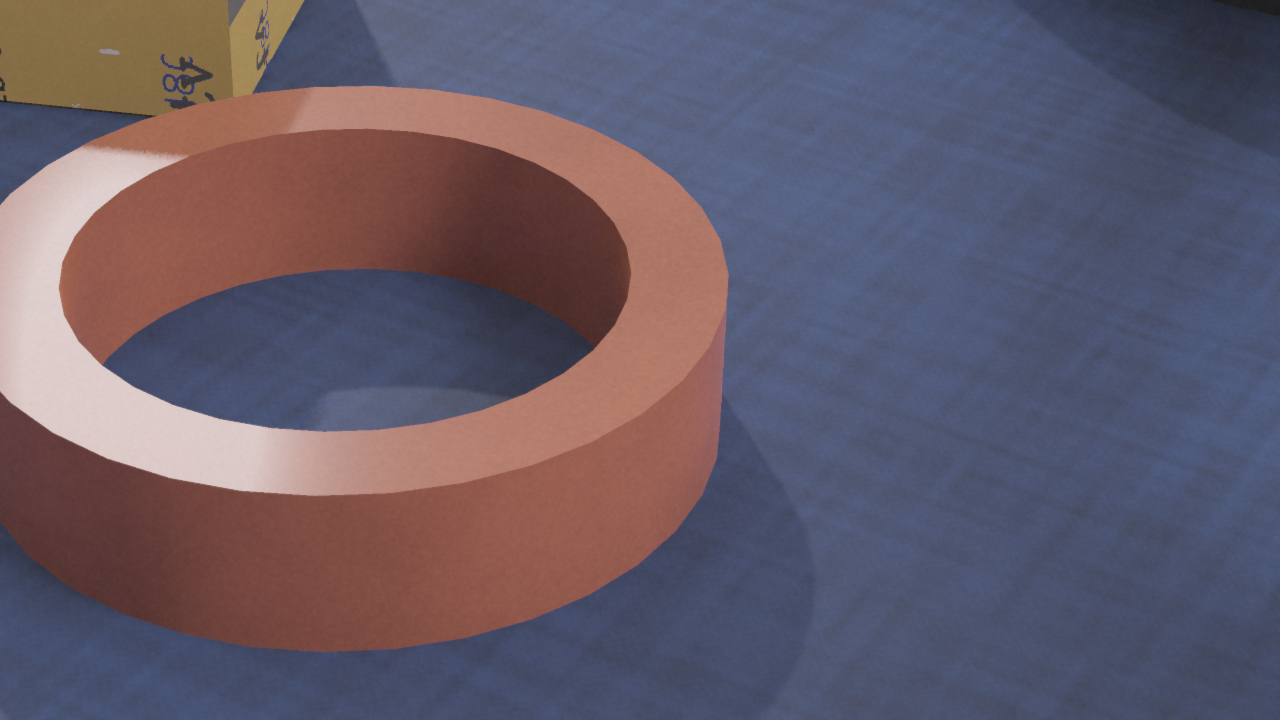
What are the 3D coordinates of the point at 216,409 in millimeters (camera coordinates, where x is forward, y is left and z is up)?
(381, 59, -7)

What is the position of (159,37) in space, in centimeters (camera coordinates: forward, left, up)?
(43.9, 7.7, 5.2)

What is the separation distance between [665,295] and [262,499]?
2.61 inches

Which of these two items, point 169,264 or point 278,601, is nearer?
point 278,601

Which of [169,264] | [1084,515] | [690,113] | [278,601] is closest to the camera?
[278,601]

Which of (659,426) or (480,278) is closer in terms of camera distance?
(659,426)

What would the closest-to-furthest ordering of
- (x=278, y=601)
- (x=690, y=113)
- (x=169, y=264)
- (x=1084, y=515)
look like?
(x=278, y=601) < (x=1084, y=515) < (x=169, y=264) < (x=690, y=113)

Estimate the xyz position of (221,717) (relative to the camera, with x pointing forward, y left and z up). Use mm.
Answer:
(328, 50, -43)

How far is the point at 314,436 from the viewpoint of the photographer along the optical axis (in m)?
0.335

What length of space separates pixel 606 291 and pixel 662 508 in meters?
0.044

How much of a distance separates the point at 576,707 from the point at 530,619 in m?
0.017

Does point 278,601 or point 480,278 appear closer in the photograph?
point 278,601

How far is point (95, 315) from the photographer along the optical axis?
0.383 metres

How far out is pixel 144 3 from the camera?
1.431 ft

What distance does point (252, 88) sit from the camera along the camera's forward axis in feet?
1.492

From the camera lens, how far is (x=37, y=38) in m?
0.443

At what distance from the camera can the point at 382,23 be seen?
0.479 m

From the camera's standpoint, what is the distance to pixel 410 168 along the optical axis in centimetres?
40.2

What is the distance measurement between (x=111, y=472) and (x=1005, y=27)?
213 millimetres

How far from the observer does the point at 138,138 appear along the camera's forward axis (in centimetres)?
39.4

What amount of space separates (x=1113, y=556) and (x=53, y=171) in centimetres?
15.6

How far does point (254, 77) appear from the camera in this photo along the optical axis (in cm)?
45.5

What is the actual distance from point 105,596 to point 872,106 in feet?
0.566
